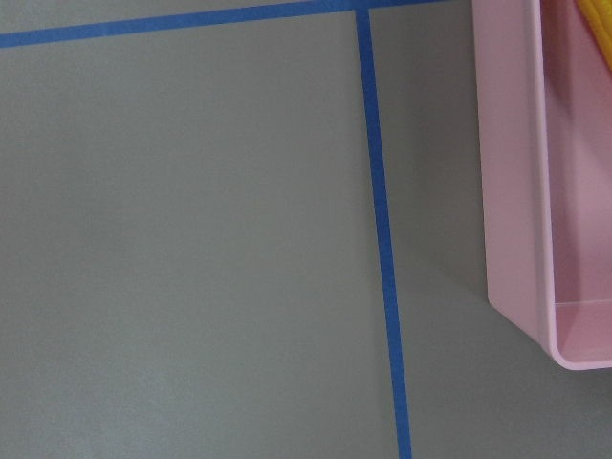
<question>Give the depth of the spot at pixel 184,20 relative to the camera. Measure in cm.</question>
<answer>32.5</answer>
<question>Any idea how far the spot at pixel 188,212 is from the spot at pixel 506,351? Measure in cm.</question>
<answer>26.2</answer>
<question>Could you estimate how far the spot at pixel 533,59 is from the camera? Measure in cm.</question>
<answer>24.0</answer>
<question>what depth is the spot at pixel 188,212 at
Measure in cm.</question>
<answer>33.2</answer>
